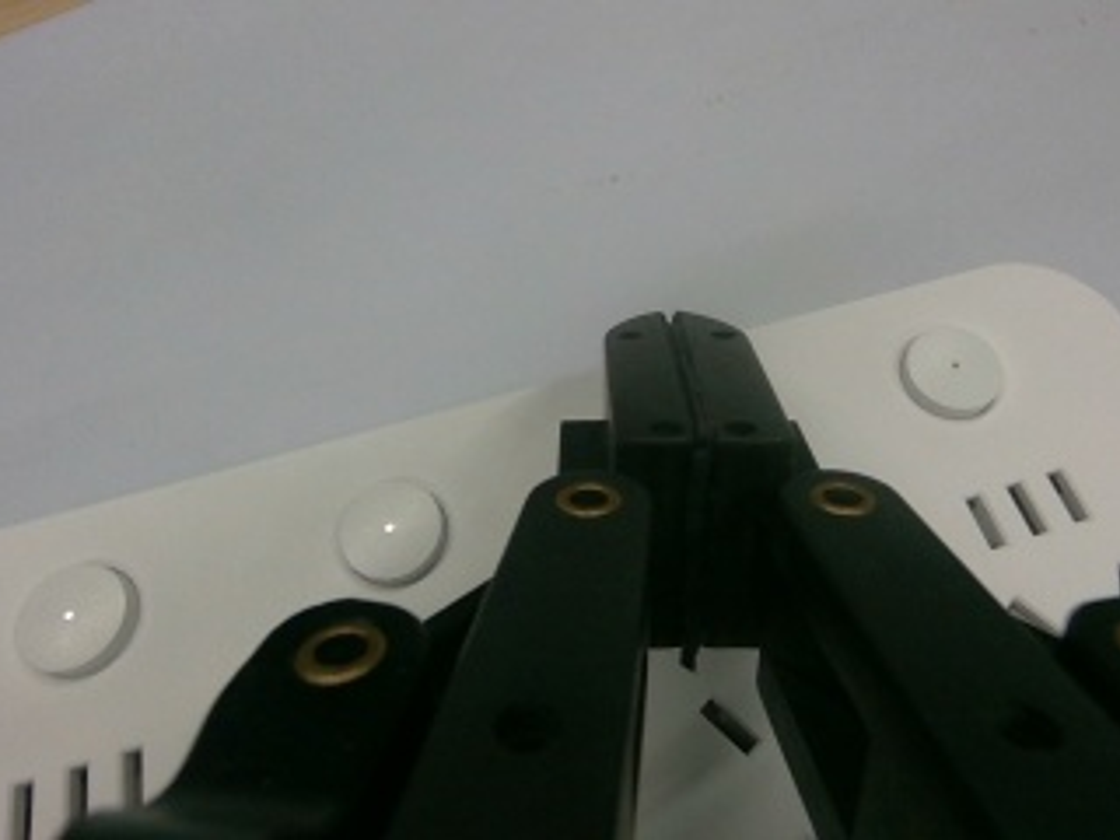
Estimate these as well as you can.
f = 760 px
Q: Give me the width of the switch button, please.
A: 0.6 in
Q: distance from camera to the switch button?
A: 4.0 in
